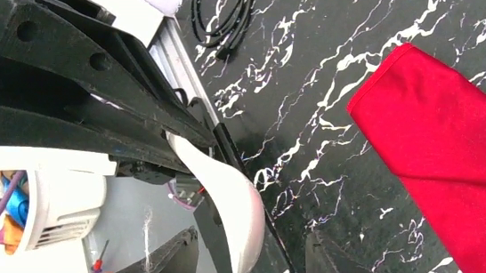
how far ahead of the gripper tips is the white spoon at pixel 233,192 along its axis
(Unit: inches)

~1.1 inches

